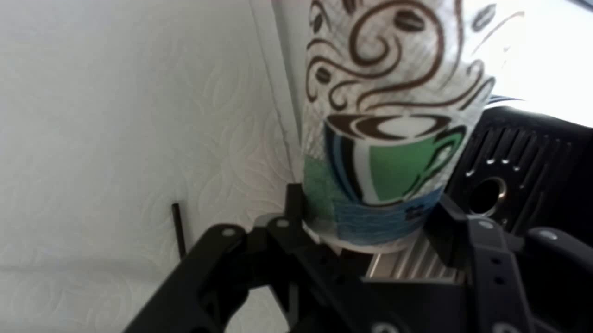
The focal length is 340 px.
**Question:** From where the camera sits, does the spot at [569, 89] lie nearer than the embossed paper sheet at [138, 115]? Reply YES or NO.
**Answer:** NO

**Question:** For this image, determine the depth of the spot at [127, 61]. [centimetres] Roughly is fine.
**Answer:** Estimated at 16 cm.

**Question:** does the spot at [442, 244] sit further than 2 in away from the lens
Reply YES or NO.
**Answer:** YES

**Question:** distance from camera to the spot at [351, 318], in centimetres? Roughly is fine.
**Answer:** About 7 cm from the camera.

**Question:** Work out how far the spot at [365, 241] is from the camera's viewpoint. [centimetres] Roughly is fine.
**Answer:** It's 14 cm away.

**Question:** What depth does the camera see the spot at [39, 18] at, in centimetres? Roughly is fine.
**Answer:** The depth is 15 cm.

